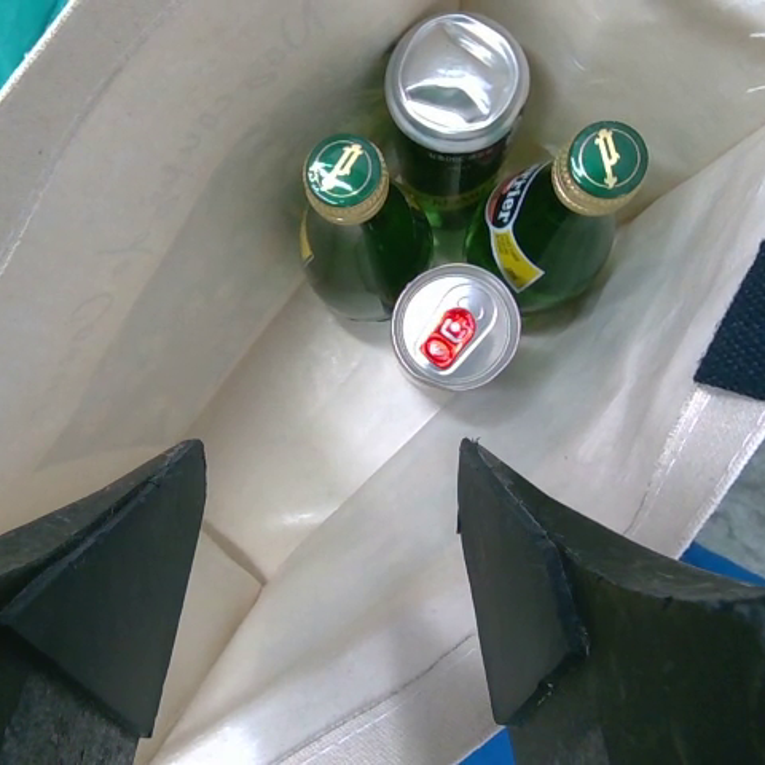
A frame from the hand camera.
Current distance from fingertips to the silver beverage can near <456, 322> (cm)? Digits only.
12.2
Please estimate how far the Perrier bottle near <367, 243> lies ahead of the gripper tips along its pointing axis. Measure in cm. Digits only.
12.0
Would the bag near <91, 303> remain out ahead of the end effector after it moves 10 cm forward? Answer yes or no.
No
